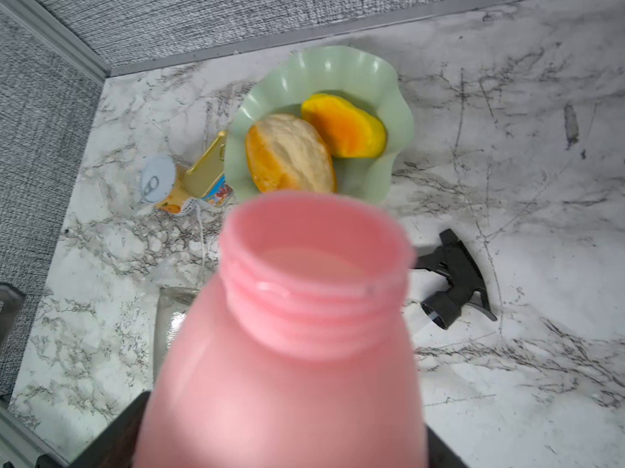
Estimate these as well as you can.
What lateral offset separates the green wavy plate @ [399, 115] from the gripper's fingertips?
13.9 centimeters right.
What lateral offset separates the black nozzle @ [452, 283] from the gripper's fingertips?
18.9 centimeters right.
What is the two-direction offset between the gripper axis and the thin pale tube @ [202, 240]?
It's 11.3 centimeters left and 10.5 centimeters down.
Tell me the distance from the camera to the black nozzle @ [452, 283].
Maybe 30.2 centimeters.
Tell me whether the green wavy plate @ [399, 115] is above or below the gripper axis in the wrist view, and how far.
7.0 centimeters up relative to the gripper axis.
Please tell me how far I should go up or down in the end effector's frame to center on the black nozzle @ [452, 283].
Move 7.7 centimeters down.
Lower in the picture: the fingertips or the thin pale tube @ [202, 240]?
The fingertips are lower in the picture.
